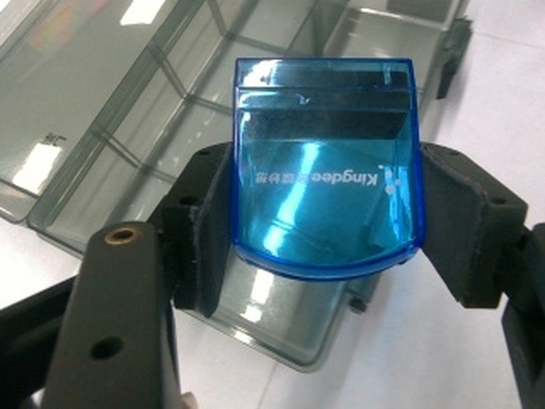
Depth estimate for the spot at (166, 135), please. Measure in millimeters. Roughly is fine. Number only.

208

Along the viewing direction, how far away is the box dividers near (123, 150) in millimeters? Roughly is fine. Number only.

208

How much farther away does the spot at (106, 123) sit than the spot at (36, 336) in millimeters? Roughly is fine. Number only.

104

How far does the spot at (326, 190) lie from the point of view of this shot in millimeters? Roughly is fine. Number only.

99

